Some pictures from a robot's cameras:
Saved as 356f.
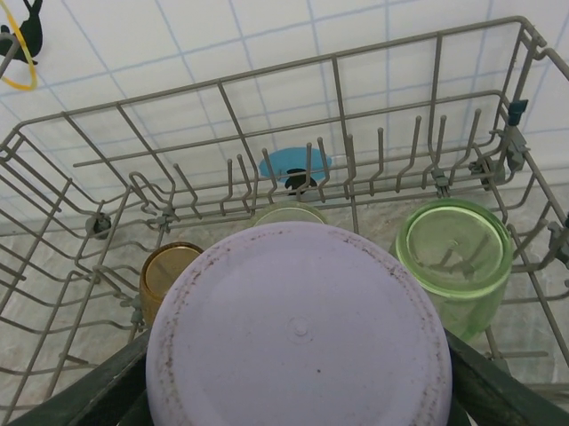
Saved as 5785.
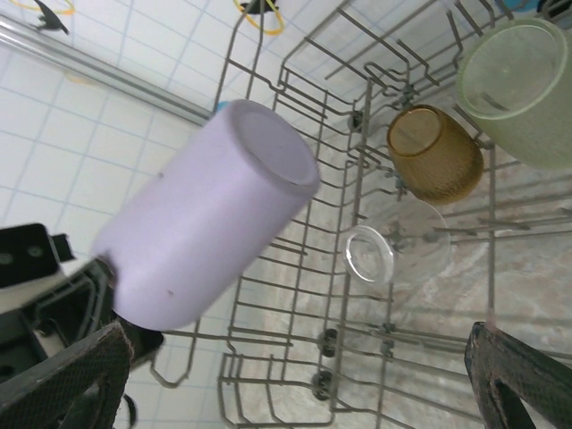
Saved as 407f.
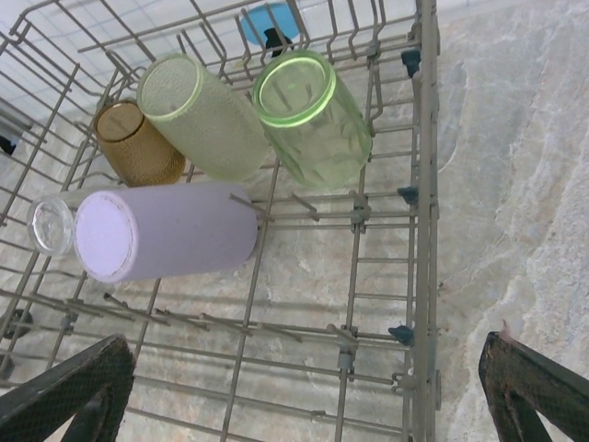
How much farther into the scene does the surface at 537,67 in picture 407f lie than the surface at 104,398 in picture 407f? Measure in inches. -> about 10 inches
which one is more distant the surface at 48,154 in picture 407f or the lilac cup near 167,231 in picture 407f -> the surface at 48,154 in picture 407f
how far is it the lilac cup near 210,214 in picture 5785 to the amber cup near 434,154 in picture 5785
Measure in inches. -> about 8 inches
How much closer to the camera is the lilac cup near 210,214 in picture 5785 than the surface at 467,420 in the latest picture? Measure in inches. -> 4 inches
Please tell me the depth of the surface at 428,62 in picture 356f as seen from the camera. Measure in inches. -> about 12 inches
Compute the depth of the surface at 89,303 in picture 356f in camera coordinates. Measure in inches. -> about 16 inches
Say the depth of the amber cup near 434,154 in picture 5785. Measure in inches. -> about 11 inches
